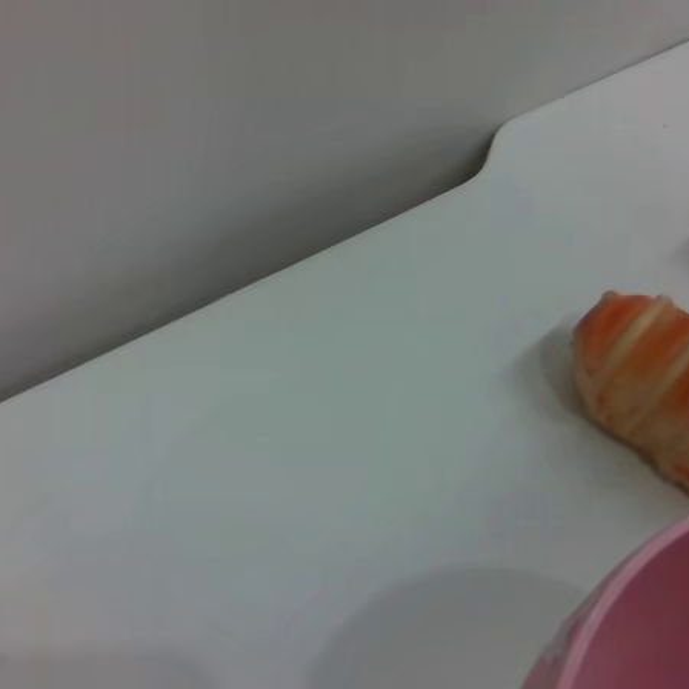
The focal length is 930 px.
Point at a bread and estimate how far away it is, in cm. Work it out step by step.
Location: (677, 392)
Edge pixels: (665, 299), (665, 479)
Size in the image = 479 − 299 = 180 px
Actual size ≈ 6.8 cm
Distance from the camera = focal length × actual size / size in the image = 930 × 6.8 / 180 = 35.1 cm
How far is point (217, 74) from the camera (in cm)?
34.2
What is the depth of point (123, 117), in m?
0.327
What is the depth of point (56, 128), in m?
0.311
